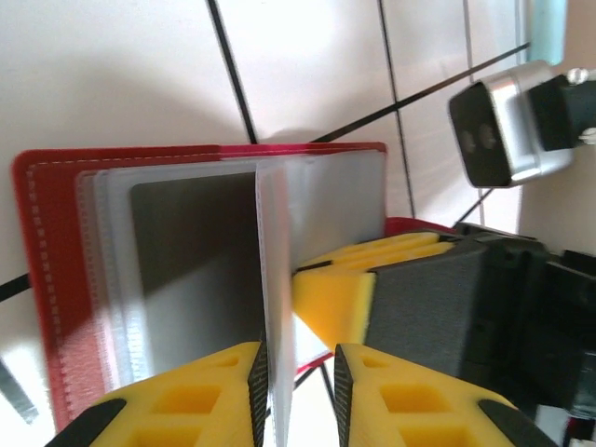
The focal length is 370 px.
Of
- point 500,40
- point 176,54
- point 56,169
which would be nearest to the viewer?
point 56,169

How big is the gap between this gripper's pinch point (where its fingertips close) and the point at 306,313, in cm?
4.7

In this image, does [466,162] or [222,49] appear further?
[466,162]

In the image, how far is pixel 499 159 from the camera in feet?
0.448

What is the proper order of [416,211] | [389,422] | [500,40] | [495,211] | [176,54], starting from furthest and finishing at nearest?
[495,211], [500,40], [416,211], [176,54], [389,422]

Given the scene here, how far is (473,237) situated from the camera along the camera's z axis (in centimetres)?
13.8

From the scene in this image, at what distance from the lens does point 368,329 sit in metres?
0.121

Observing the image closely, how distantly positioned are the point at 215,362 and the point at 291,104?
0.109 metres

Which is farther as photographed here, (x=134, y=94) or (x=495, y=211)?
(x=495, y=211)

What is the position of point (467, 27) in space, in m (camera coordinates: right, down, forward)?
(0.117, -0.136, 0.249)

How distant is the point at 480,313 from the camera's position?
0.123 meters

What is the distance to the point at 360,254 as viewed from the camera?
15.2cm

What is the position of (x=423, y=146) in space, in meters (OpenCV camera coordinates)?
(0.078, -0.049, 0.226)

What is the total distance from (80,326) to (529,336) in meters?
0.137

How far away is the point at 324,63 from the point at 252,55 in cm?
3.9

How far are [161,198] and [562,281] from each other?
0.127 m

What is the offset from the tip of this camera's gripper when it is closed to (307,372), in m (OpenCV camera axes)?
(0.004, 0.036, 0.083)

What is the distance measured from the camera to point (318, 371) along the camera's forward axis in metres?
0.182

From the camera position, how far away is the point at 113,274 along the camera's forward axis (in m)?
0.104

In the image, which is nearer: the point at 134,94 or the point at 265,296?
the point at 134,94

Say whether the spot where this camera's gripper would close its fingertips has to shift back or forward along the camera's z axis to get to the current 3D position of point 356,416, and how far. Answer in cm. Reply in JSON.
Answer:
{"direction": "back", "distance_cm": 2.8}

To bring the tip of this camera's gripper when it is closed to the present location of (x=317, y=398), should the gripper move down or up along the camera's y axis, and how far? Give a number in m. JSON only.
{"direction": "down", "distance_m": 0.052}

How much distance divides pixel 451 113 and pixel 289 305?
110 mm

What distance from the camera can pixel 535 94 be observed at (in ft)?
0.401

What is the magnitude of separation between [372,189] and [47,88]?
0.441ft

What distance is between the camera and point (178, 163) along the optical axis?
0.376 feet

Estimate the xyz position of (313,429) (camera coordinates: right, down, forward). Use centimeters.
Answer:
(0.9, 10.3, 18.4)
